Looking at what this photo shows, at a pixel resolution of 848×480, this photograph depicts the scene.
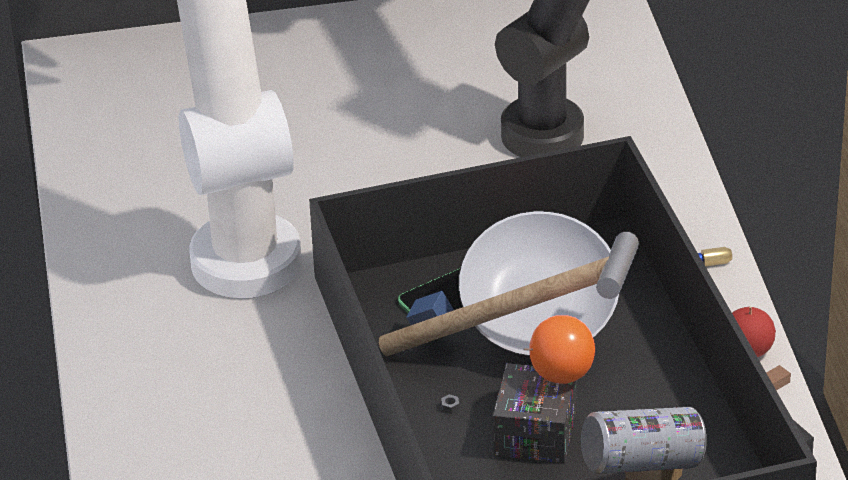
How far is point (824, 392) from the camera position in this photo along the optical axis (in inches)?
179.77

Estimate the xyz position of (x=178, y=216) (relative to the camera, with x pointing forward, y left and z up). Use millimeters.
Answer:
(3575, 304, 29)

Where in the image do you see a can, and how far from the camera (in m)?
[643, 440], 3.065 m

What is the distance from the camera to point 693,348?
3348 millimetres

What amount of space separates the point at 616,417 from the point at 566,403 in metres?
0.130

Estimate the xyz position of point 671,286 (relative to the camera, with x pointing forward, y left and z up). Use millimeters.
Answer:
(3403, -292, -55)

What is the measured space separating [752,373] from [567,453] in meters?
0.227

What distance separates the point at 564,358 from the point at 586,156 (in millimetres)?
381

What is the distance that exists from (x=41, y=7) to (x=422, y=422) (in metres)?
0.937

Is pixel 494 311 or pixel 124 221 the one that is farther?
pixel 124 221

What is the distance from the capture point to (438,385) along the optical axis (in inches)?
130.37

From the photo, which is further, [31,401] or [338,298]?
[31,401]

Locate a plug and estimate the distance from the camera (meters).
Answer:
[716, 256], 3.456 meters

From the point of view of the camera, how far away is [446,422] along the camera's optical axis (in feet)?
10.702

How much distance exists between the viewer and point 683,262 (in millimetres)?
3334

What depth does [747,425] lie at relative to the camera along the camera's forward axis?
321.4 cm

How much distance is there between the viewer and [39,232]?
4954 millimetres

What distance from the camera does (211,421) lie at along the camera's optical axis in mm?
3280

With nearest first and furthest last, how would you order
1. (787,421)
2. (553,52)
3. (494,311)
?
(787,421), (494,311), (553,52)
